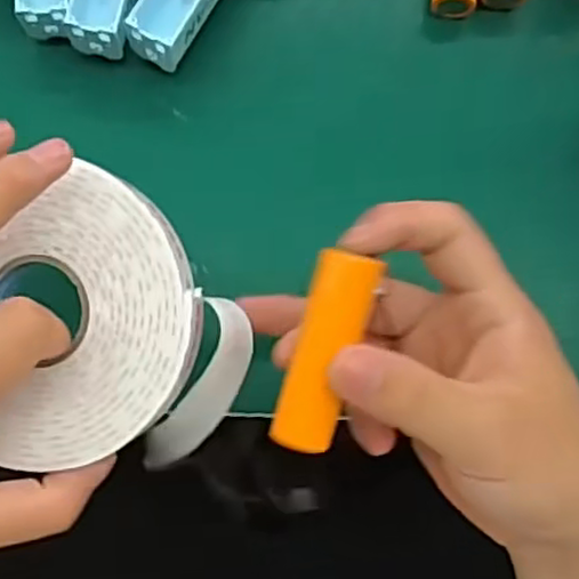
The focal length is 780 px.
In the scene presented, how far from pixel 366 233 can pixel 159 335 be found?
0.083 metres

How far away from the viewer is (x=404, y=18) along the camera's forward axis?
0.420m

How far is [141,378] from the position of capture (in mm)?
286

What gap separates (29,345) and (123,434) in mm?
52

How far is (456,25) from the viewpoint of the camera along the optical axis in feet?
1.375

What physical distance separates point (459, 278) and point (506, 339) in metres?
0.028

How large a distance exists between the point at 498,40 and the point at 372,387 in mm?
241

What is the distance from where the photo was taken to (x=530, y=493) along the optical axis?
0.288 meters

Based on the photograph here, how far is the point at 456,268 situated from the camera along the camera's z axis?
0.975 ft

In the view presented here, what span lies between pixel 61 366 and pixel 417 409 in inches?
5.15

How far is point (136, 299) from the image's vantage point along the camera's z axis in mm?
286

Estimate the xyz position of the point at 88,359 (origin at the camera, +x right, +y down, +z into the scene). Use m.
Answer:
(-0.076, 0.026, 0.288)

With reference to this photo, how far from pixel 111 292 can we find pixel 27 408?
5.5cm

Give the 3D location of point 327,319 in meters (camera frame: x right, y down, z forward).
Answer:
(0.013, 0.010, 0.277)

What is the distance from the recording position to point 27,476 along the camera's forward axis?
0.293 metres

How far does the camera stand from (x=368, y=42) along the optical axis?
42.3 cm

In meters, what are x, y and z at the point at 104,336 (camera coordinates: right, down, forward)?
(-0.069, 0.017, 0.287)

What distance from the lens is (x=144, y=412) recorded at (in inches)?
11.25
